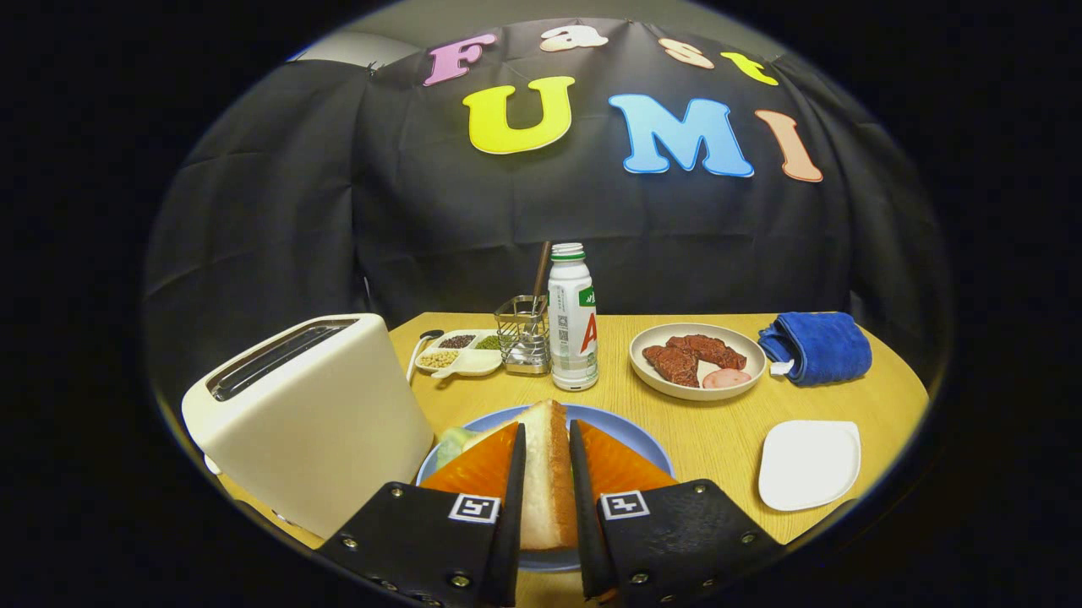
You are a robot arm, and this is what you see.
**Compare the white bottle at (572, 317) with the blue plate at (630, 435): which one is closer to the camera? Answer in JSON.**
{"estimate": "blue plate"}

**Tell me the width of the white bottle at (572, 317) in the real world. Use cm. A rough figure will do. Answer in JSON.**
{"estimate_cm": 5}

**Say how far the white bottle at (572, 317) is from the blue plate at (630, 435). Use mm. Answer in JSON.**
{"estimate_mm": 161}

